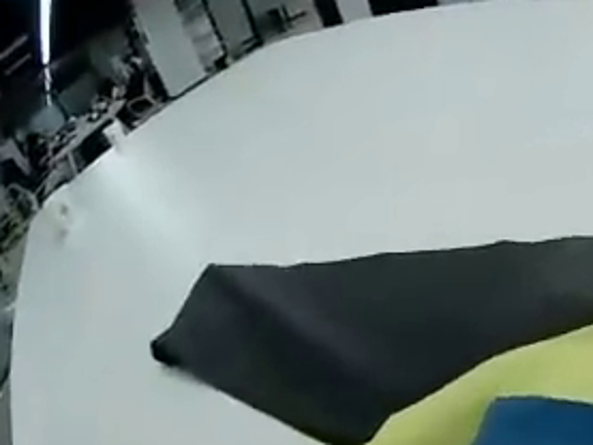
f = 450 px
Input: Is point [219, 7] out past 10000 mm from the camera?
Output: No
Input: Calculate the distance from point [354, 411] to point [75, 148]. A rough figure will do.
Output: It's about 5194 mm.
Input: closest to cam between point [354, 411] and point [69, 324]?
Output: Point [354, 411] sits closer.
Input: How far is point [219, 7] located from point [251, 300]? A rough figure will do.
Output: My estimate is 6130 mm.
